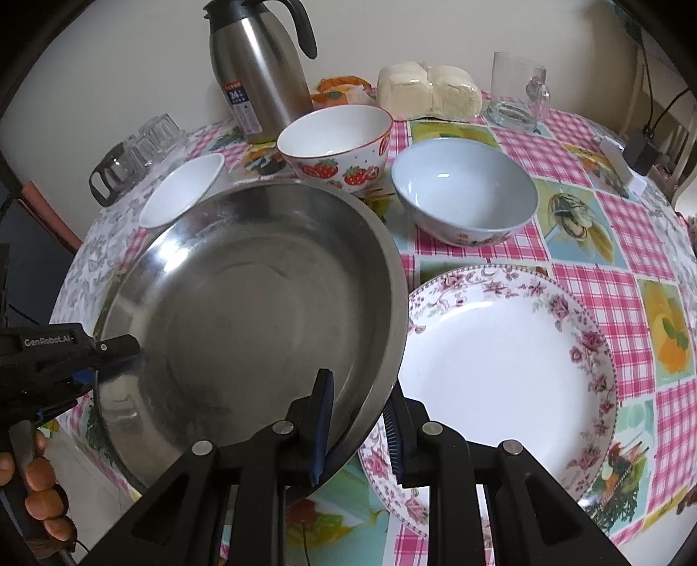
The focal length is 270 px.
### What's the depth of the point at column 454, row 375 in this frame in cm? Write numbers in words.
Sixteen centimetres

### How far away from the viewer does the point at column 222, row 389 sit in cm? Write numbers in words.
Fourteen centimetres

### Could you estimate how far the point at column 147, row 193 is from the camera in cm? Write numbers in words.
Thirty-seven centimetres

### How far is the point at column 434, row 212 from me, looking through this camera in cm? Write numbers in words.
Twenty centimetres

